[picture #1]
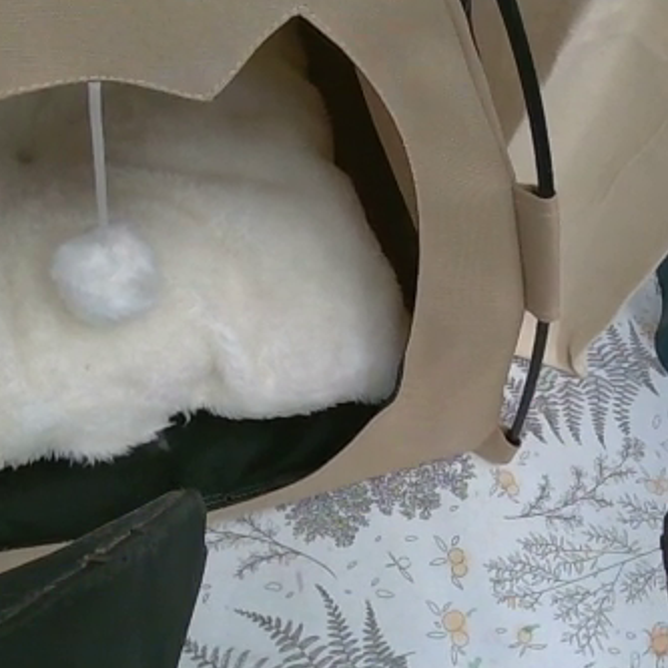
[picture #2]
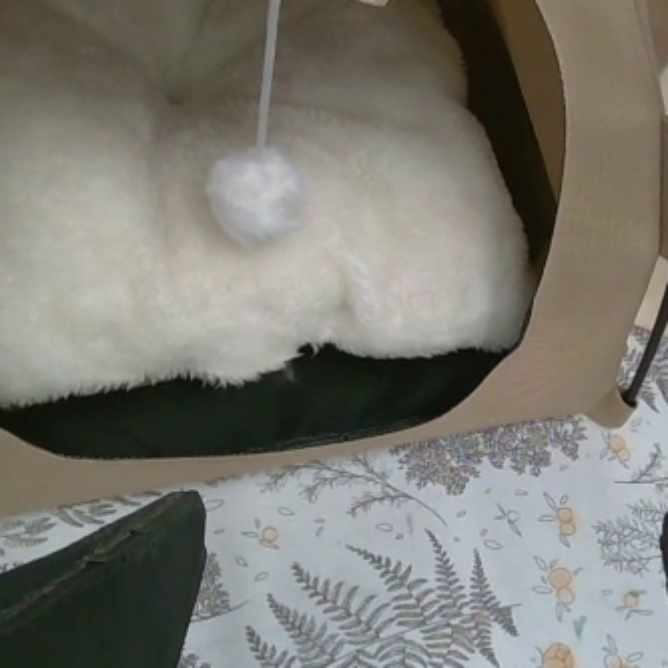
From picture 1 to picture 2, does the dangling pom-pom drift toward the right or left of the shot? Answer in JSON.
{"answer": "right"}
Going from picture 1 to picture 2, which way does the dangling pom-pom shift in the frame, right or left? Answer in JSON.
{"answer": "right"}
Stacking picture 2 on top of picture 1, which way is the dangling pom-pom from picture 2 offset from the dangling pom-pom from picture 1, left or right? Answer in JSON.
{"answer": "right"}
